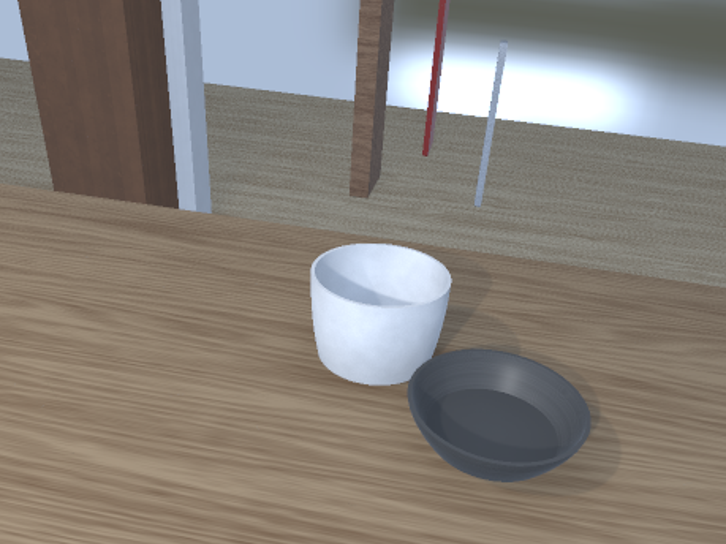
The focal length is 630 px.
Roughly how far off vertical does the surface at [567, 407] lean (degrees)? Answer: roughly 27°
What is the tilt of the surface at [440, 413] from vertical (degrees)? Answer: roughly 90°
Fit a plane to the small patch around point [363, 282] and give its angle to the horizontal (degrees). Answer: roughly 85°
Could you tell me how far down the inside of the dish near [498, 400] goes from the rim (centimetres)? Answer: roughly 2.6 centimeters
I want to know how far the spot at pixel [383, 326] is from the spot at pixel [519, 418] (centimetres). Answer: roughly 11.9 centimeters
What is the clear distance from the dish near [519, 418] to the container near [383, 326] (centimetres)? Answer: roughly 1.2 centimeters
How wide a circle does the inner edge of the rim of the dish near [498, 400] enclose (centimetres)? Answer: roughly 11.8 centimeters
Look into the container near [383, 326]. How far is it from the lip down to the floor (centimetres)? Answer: roughly 6.6 centimeters
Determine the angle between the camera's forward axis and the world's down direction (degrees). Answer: roughly 63°
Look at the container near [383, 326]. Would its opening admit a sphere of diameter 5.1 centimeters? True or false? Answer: true
